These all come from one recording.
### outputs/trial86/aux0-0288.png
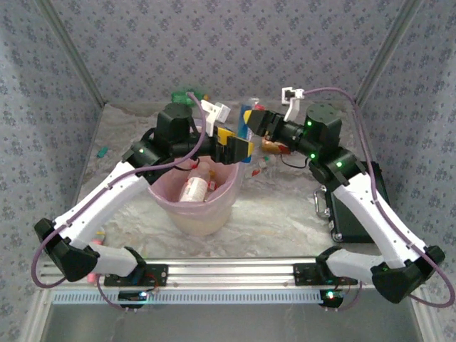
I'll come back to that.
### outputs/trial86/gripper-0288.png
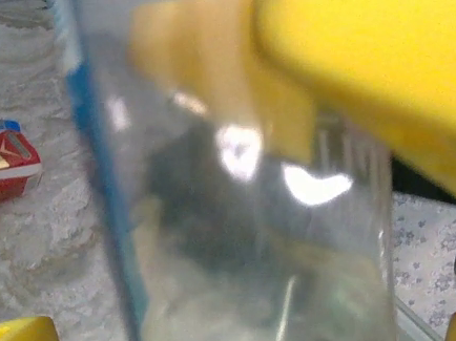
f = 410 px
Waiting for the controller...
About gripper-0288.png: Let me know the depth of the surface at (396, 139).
64 mm
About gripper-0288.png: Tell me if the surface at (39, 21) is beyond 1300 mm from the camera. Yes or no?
no
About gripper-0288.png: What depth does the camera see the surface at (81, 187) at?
549 mm
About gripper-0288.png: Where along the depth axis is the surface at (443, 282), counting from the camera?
706 mm
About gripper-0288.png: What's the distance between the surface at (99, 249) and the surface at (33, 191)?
108 mm
